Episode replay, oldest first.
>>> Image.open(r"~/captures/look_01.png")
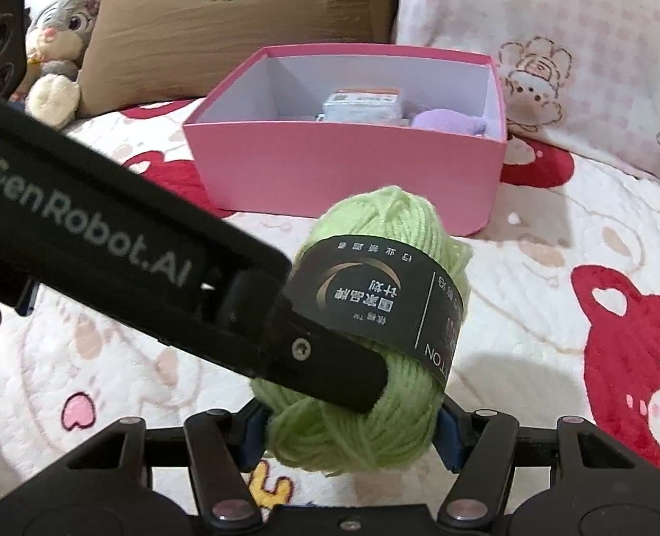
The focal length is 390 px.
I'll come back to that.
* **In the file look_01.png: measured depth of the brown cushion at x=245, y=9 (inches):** 18.6
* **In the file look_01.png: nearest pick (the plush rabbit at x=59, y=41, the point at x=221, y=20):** point at x=221, y=20
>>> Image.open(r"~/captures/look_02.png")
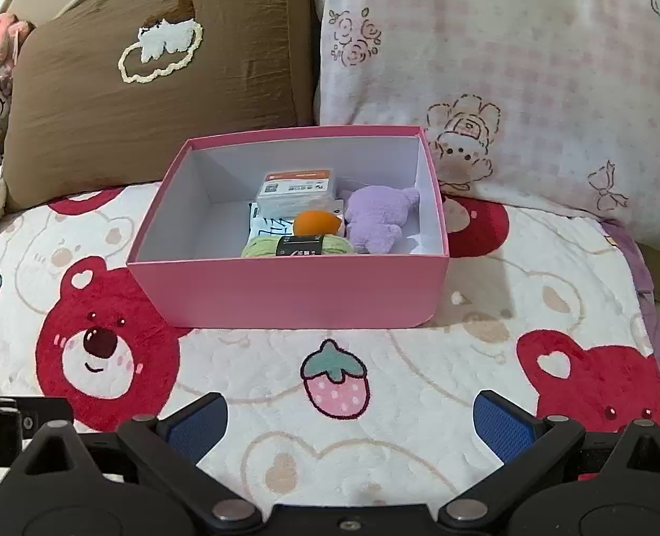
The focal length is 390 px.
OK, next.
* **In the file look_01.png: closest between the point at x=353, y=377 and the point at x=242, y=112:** point at x=353, y=377
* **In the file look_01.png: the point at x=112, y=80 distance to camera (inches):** 23.3
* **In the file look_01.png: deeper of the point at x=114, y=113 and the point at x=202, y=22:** point at x=114, y=113
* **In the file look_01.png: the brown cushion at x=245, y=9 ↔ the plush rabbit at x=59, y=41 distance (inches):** 18.7
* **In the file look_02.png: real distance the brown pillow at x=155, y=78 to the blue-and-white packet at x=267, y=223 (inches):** 10.7
